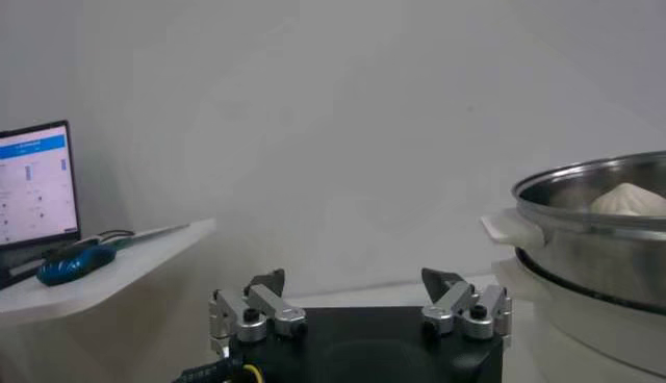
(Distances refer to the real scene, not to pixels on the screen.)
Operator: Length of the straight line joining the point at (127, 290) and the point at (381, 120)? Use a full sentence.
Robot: From the point at (127, 290) to the point at (381, 120) it is 28.3 in.
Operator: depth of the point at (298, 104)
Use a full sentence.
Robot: The estimated depth of the point at (298, 104) from the camera is 26.8 in.
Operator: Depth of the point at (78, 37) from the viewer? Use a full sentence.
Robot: The image puts the point at (78, 37) at a depth of 28.8 in.
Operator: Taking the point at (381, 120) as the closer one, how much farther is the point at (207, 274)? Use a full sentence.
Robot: Compared with the point at (381, 120), the point at (207, 274) is farther from the lens by 4.5 in.
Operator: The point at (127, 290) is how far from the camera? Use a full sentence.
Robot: From the lens, the point at (127, 290) is about 32.2 in away.
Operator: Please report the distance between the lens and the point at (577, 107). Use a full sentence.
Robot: The point at (577, 107) appears at a camera distance of 23.9 in.
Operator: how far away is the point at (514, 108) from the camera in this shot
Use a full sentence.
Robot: The z-distance from the camera to the point at (514, 108) is 24.5 in.
